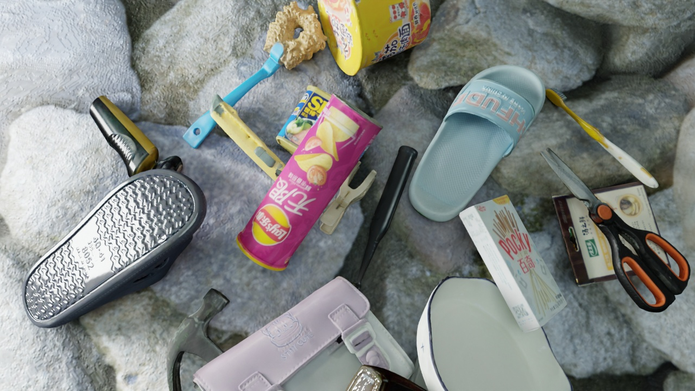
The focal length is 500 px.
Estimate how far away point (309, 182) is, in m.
0.549
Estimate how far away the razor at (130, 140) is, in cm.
65.1
